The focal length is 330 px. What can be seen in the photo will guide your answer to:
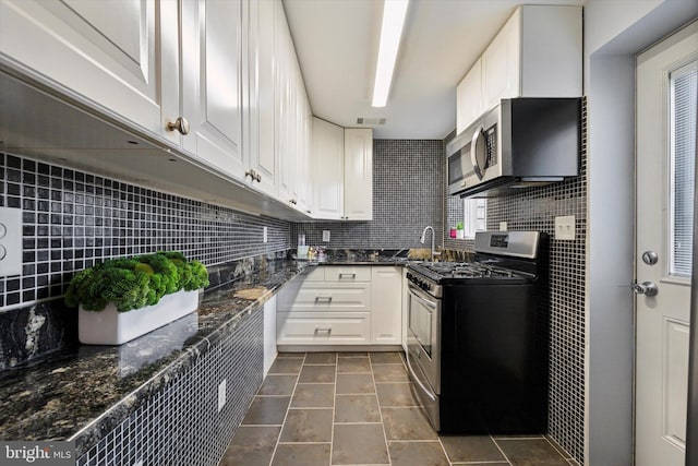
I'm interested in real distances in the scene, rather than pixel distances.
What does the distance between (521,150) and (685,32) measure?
0.73m

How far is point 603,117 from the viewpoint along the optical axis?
63.6 inches

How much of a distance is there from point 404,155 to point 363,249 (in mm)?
1232

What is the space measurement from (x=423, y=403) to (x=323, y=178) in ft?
7.46

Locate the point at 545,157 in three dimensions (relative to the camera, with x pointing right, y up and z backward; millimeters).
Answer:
(1033, 395, -1712)

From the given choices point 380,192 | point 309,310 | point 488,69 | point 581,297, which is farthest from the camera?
point 380,192

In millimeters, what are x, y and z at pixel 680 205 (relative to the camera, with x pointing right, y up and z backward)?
(1416, 117, -1396)

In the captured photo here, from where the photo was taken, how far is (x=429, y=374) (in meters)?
2.04

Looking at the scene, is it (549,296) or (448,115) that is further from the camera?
(448,115)

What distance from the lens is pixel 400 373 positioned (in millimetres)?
2719

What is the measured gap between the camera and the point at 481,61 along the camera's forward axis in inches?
85.6

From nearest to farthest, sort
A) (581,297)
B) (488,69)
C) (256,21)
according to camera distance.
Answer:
(256,21)
(581,297)
(488,69)

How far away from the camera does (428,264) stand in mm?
2855

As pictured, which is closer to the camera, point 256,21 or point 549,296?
point 256,21

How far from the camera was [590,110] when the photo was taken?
1635 millimetres

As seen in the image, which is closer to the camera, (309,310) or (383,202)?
(309,310)

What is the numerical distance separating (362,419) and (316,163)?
2.38 metres

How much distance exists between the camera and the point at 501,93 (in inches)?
76.0

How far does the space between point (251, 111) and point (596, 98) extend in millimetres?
1670

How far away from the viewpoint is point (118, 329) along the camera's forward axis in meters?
0.72

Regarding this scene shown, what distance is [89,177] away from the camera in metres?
0.86

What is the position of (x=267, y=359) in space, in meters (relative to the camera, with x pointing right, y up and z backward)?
(-0.68, -1.06, -2.73)

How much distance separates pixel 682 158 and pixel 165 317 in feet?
6.73
